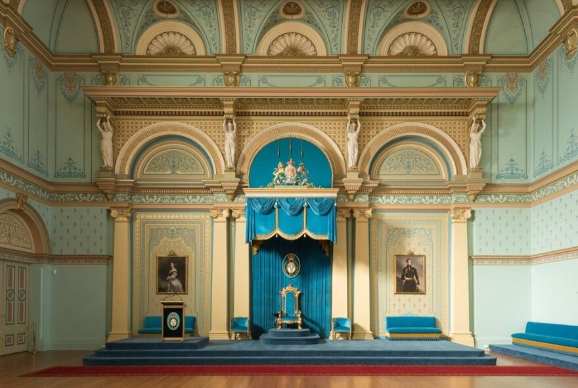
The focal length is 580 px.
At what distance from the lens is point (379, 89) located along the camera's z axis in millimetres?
17094

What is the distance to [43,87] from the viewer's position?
1709 centimetres

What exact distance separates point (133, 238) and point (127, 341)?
4003 millimetres

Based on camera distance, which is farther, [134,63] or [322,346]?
[134,63]

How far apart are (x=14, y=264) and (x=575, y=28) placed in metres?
15.9

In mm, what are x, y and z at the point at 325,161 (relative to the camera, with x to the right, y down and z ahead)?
(1101, -982, 17641)

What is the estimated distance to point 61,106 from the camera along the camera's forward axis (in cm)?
1772

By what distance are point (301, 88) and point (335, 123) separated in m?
1.69

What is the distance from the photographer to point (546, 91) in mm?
16750

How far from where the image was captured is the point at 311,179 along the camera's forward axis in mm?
17578

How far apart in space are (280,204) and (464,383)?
23.1ft

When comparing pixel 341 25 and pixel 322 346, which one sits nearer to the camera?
pixel 322 346

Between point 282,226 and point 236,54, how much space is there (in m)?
5.56

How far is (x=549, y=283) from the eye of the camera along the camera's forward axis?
1617 cm

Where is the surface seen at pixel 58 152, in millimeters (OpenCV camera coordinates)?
(-6934, -1256, 17594)

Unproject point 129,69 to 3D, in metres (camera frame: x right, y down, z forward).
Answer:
(-4.93, -3.84, 18.00)

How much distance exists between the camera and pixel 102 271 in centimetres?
1727

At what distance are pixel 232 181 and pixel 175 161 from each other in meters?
2.08

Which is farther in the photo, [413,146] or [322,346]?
[413,146]

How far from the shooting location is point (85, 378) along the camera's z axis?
1209 centimetres

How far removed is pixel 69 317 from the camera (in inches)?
672
